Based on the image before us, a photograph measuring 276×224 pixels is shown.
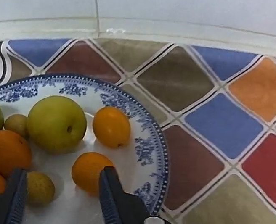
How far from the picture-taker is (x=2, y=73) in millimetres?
294

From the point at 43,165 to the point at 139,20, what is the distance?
0.19m

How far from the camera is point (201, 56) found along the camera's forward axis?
0.27 metres

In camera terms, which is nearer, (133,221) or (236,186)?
(133,221)

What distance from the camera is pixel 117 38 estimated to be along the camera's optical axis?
0.914 ft

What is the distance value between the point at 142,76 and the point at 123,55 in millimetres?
32

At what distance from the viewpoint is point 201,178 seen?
212 millimetres

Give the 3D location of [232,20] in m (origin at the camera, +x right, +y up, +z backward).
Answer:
(0.115, 0.102, -0.276)

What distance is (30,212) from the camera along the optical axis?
0.17m

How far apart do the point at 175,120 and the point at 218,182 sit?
0.08 metres

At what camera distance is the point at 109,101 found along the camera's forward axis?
0.26 metres

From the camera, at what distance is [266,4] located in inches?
10.12

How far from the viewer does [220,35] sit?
0.29 m

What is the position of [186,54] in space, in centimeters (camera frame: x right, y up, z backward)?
(5.4, 6.0, -27.4)

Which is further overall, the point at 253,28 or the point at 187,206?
the point at 253,28

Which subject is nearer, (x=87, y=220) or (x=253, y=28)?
(x=87, y=220)

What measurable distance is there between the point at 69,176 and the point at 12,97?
11.7cm

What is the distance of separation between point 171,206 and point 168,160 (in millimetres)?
37

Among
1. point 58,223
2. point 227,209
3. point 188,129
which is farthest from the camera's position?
point 188,129

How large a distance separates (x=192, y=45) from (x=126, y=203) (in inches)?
8.85

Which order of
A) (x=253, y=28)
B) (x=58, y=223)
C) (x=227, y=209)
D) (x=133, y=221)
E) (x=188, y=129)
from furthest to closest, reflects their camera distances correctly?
(x=253, y=28), (x=188, y=129), (x=227, y=209), (x=58, y=223), (x=133, y=221)

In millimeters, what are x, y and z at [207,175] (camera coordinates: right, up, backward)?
(62, -53, -215)

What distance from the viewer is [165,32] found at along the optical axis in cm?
28.7
